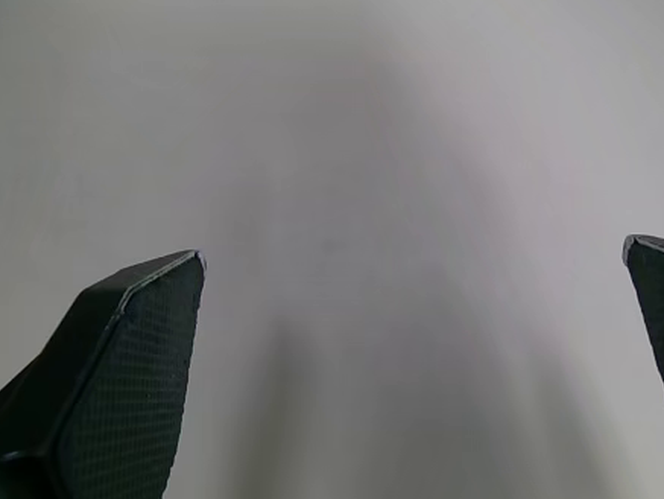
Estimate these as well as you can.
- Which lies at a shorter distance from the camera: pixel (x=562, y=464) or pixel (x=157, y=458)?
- Pixel (x=157, y=458).
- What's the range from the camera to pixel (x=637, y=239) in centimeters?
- Approximately 9.6 cm.
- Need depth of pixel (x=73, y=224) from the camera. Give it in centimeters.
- Approximately 16.1 cm.
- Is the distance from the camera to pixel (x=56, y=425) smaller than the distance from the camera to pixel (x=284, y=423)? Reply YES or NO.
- YES.
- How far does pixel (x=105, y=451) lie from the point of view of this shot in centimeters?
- Approximately 6.7 cm.
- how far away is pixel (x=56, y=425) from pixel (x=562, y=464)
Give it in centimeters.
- Approximately 14.2 cm.
